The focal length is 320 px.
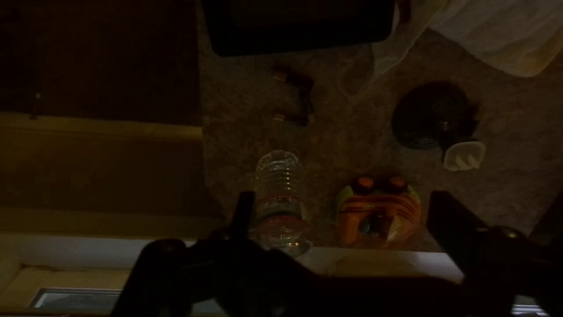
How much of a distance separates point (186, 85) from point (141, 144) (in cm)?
21.2

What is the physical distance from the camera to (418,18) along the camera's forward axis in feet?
1.005

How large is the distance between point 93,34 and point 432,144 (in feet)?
2.894

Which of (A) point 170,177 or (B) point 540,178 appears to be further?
(A) point 170,177

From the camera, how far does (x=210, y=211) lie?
69.7cm

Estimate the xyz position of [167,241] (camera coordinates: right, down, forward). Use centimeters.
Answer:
(-3.8, 2.7, 10.7)

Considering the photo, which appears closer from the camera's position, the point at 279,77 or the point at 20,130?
the point at 279,77

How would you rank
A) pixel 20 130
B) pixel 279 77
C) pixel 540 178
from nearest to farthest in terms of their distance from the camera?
pixel 279 77 → pixel 540 178 → pixel 20 130

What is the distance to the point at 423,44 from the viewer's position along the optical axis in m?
0.358

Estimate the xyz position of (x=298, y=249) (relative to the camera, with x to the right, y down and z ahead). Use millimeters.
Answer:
(15, 88, 320)

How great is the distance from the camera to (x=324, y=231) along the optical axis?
1.702 feet

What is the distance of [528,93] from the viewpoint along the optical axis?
0.393m

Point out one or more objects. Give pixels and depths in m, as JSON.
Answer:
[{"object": "bottle", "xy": [283, 202], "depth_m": 0.339}]

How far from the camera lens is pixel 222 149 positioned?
1.406 ft

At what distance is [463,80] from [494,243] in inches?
13.15

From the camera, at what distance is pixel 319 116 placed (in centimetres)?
40.4

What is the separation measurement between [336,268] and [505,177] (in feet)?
1.058

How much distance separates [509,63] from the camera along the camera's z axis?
361 mm
